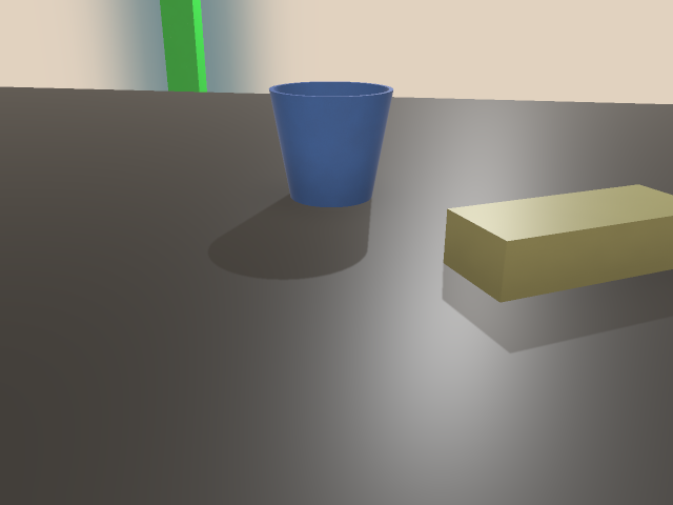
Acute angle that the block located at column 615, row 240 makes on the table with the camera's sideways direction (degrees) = 22
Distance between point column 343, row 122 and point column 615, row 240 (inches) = 7.3
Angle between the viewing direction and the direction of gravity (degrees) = 68
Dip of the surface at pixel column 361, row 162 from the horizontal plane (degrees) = 80
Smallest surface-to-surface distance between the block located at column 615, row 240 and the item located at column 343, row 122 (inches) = 4.3
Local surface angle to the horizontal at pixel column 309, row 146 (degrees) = 80
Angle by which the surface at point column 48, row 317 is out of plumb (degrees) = 90
